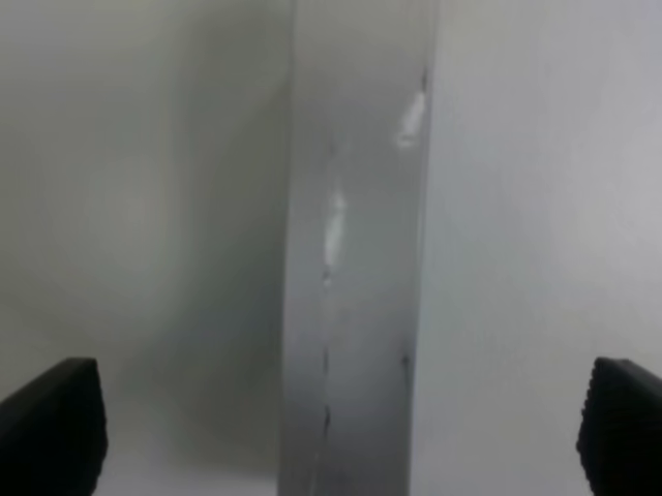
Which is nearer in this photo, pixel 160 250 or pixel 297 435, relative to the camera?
pixel 297 435

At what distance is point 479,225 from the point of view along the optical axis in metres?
0.205

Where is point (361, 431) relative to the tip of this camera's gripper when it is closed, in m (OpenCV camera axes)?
(0.003, 0.007, 0.007)

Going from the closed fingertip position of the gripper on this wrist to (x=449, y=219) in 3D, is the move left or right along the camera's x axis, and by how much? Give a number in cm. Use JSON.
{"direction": "right", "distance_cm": 3.5}

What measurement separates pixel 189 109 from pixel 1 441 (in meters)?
0.136

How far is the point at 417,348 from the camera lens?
210 mm

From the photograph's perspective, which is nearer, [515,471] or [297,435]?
[297,435]

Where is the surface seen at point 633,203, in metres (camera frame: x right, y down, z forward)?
(0.097, -0.015, 0.205)

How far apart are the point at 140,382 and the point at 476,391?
0.112 m

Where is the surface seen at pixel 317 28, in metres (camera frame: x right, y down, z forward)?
(-0.003, -0.042, 0.120)

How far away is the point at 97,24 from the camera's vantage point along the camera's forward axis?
7.79 inches

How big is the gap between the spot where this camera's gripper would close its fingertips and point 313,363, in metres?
0.011

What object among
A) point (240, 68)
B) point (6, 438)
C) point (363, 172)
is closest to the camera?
point (6, 438)

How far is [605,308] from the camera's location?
20.8 centimetres

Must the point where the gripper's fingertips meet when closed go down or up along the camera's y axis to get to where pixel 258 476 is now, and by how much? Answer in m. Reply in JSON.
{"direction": "down", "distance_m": 0.047}

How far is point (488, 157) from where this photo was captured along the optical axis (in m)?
0.203

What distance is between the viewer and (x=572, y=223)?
0.205m

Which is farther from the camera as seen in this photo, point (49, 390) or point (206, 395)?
point (206, 395)

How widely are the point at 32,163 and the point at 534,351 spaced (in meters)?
0.174

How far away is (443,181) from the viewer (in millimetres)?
204

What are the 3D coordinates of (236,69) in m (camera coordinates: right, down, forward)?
(-0.031, -0.057, 0.200)

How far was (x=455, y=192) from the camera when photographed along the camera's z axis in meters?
0.204

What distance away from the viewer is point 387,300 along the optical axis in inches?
4.91

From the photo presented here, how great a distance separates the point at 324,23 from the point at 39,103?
0.122 meters

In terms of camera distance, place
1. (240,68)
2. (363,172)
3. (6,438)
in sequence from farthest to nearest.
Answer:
1. (240,68)
2. (363,172)
3. (6,438)

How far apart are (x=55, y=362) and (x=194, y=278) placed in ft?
0.177

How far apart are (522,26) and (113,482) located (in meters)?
0.200
